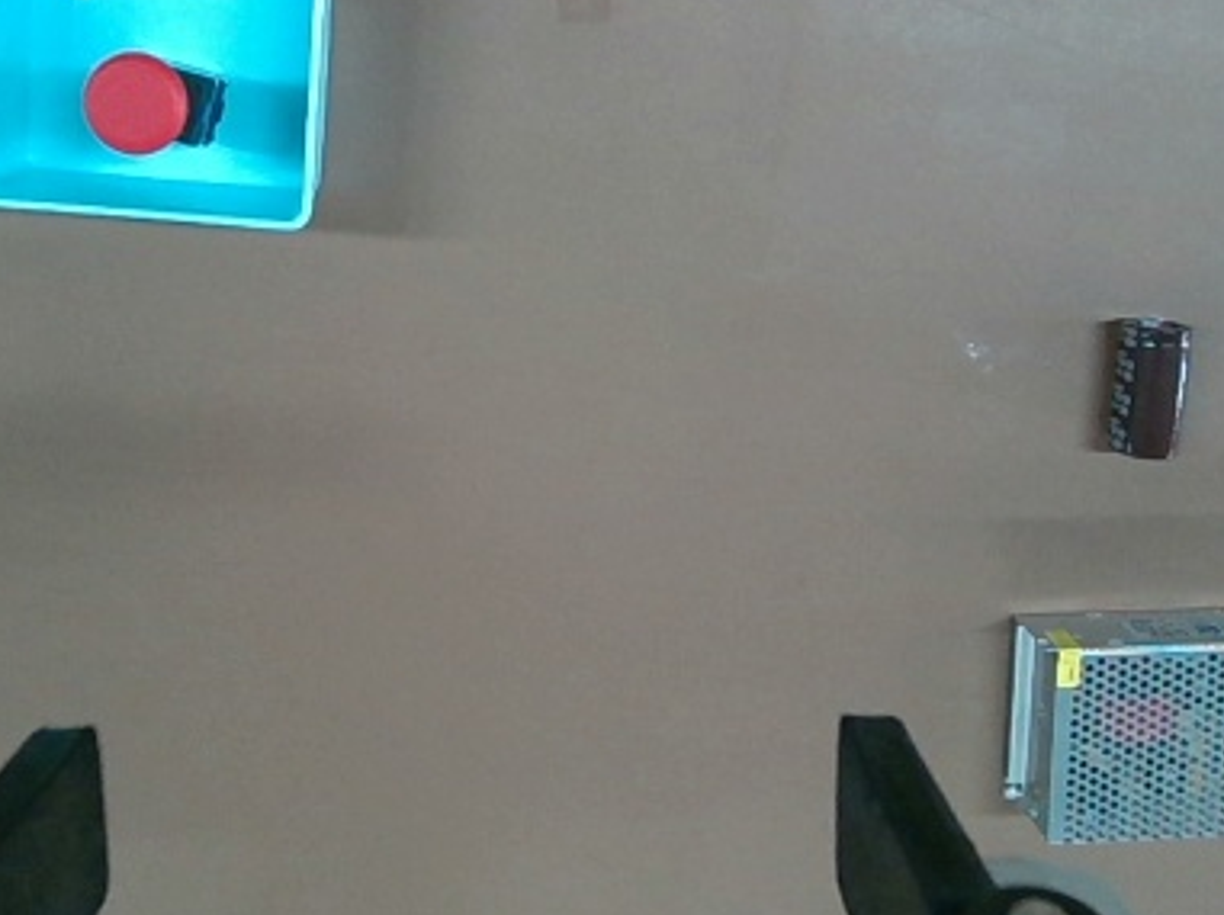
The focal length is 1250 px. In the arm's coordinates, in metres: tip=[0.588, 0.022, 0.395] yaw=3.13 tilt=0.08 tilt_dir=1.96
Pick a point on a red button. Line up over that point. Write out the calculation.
Red button: at (136, 97)
Spot straight below the gripper: (504, 270)
Gap right in the picture: about -0.136 m
Gap up in the picture: about 0.081 m
Picture right, in the arm's axes = (cos(yaw), sin(yaw)) = (cos(3.13), sin(3.13)) = (-1.000, 0.012)
Picture up, in the arm's axes = (-sin(yaw), cos(yaw)) = (-0.012, -1.000)
Move = gap right * picture right + gap up * picture up = -0.136 * (-1.000, 0.012) + 0.081 * (-0.012, -1.000) = (0.135, -0.083) m
Goal = tip + move = (0.588, 0.022) + (0.135, -0.083) = (0.723, -0.061) m
Distance to move = sqrt(0.135^2 + (-0.083)^2) = 0.158 m
Lined up before moving (within 0.02 m)? 0.158 >= 0.02, so no
